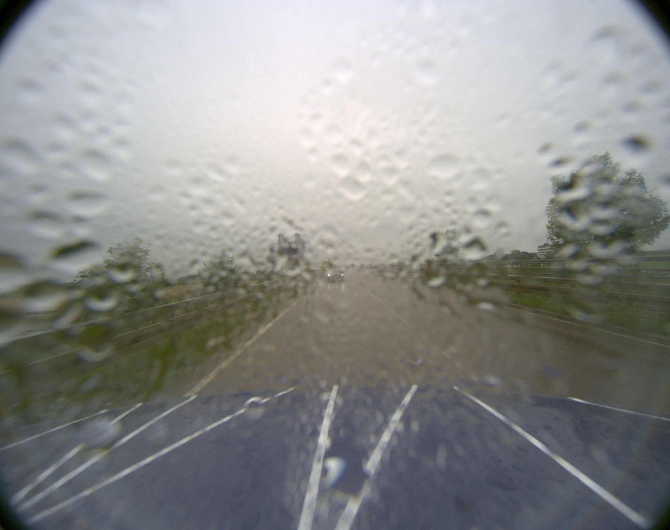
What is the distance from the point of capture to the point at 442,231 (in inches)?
1274

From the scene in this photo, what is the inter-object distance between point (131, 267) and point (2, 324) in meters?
77.7

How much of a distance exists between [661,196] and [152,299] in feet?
73.4

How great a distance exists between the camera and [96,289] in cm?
857

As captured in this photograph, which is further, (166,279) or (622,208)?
(622,208)

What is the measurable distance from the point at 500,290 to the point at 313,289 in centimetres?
1144

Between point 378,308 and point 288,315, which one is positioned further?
point 378,308

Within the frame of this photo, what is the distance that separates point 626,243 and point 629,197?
7.38 ft

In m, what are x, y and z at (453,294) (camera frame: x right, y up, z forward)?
(5.74, -1.32, 11.50)

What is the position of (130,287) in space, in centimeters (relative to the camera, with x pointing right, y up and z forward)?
(-809, -76, 924)

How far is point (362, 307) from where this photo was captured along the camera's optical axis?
30.1 feet

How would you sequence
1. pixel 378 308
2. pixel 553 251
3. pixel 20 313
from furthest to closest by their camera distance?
1. pixel 20 313
2. pixel 553 251
3. pixel 378 308

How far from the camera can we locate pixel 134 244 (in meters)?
9.56

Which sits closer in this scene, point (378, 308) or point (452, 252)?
point (378, 308)

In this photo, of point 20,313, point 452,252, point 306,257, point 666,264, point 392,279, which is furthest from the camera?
point 20,313

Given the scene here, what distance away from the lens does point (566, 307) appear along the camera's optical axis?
274 inches

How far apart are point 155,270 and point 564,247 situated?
69.1 ft

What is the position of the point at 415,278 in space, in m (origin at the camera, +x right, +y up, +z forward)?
(6.84, -0.96, 20.27)

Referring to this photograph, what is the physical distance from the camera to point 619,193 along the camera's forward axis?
1086 cm

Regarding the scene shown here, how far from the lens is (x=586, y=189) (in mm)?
11954

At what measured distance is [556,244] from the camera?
1323 cm

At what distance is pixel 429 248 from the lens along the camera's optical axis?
34108 mm

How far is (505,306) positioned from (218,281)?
75.2 feet
